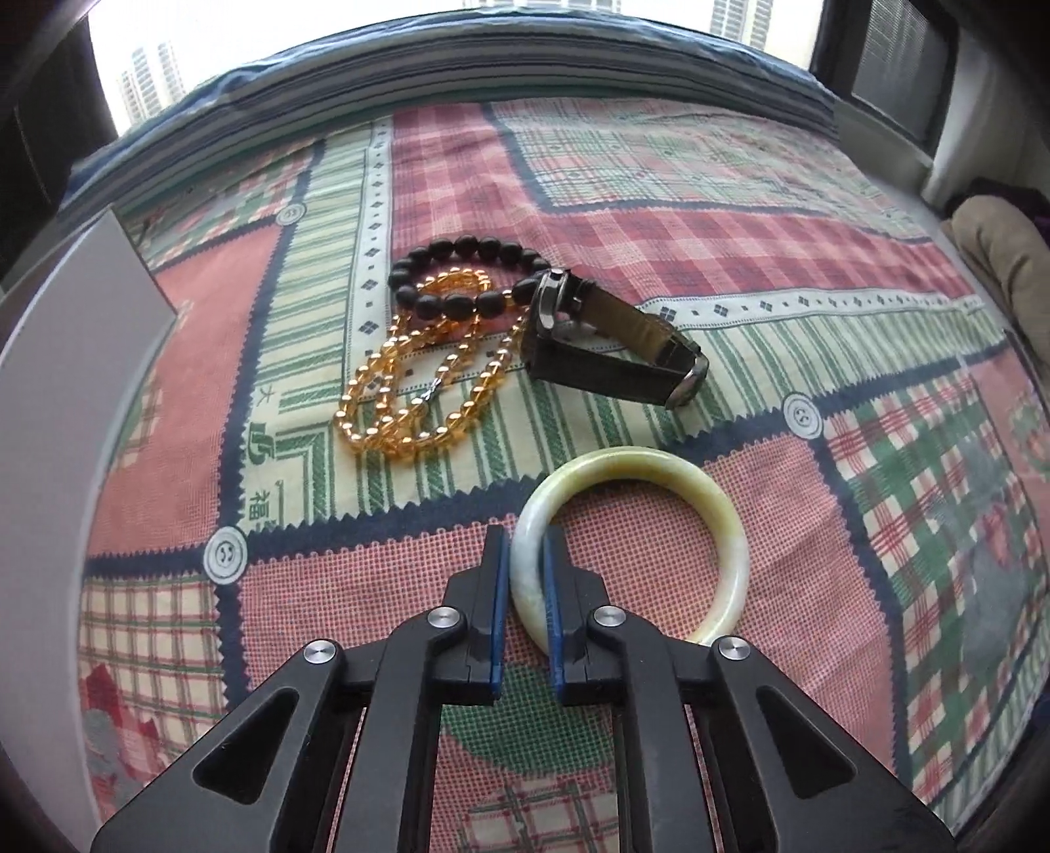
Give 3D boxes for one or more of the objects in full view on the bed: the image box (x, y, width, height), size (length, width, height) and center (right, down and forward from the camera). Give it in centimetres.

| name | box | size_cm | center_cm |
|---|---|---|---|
| black leather wristwatch | [521, 268, 188, 141] | [6.5, 5.1, 3.3] | [3.5, -2.9, 14.4] |

